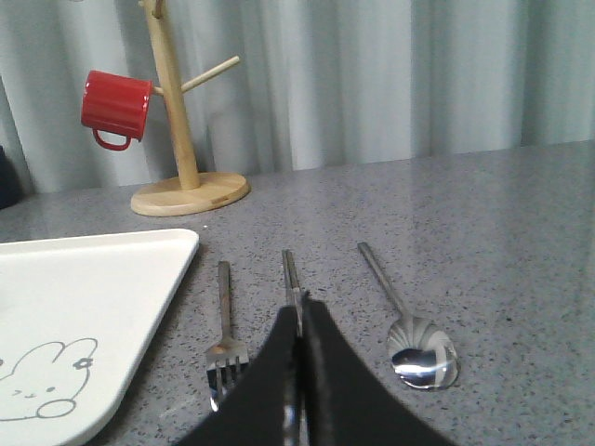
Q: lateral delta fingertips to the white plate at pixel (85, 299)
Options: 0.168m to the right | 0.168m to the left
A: 0.168m to the left
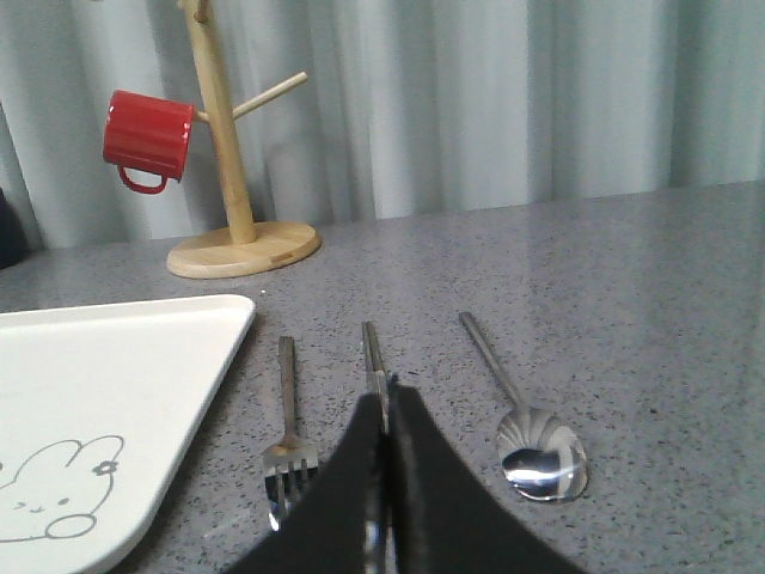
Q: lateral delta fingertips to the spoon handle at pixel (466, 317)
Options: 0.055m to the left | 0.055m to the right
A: 0.055m to the right
